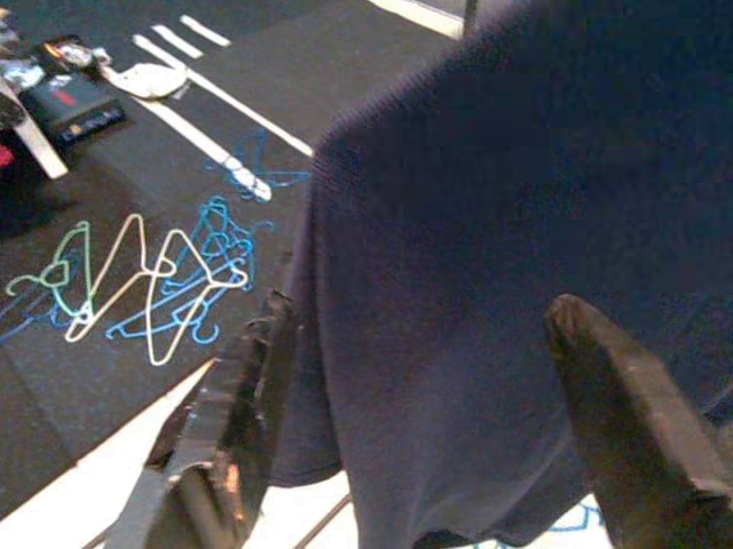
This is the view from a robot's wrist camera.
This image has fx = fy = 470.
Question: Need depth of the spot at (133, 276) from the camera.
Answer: About 104.1 centimetres.

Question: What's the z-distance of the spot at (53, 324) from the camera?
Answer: About 96.2 centimetres.

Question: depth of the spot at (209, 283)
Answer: About 103.3 centimetres.

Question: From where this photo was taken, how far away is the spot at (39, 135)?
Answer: About 115.9 centimetres.

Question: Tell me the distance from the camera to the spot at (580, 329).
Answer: About 9.3 centimetres.

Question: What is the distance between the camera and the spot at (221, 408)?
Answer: About 7.2 centimetres.

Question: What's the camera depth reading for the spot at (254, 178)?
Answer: About 124.8 centimetres.

